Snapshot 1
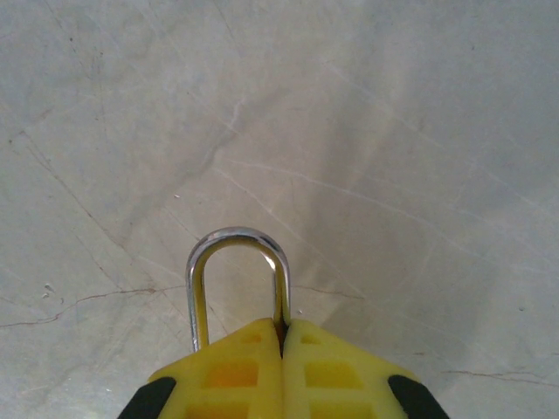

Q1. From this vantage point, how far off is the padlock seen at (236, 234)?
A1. 9.3cm.

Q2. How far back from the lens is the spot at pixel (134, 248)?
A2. 10.0cm.

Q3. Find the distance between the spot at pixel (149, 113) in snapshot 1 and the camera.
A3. 9.0cm.

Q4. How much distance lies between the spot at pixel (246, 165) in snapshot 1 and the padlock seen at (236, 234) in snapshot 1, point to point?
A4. 1.9cm.

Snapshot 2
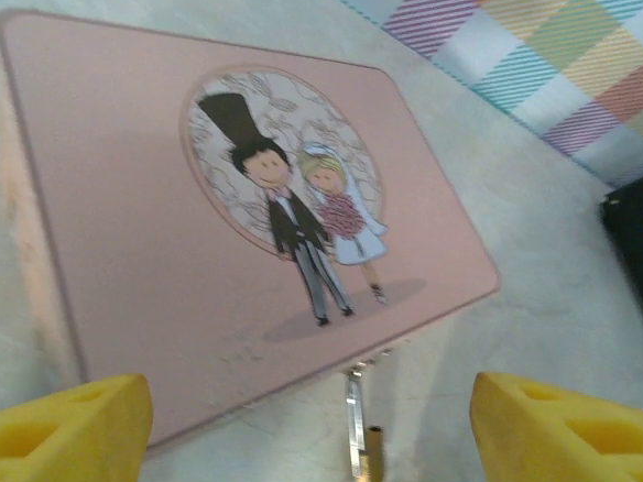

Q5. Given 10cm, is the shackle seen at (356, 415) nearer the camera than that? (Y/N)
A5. N.

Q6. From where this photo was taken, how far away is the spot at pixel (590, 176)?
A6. 75.1cm.

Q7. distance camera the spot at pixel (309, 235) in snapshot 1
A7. 9.2cm.

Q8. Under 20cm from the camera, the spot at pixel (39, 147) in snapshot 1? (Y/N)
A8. Y.

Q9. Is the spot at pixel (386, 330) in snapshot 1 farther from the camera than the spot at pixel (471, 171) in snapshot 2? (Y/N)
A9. N.

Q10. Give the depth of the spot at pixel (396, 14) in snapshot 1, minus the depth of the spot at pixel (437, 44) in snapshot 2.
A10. -51.5cm.

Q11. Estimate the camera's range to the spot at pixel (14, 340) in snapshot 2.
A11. 18.8cm.

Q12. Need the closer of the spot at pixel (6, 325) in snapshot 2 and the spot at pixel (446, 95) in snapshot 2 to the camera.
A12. The spot at pixel (6, 325) in snapshot 2.

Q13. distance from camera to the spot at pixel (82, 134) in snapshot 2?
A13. 15.7cm.

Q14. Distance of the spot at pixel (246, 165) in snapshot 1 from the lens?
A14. 9.0cm.

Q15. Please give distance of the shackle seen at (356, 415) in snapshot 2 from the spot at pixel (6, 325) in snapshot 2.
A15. 18.8cm.

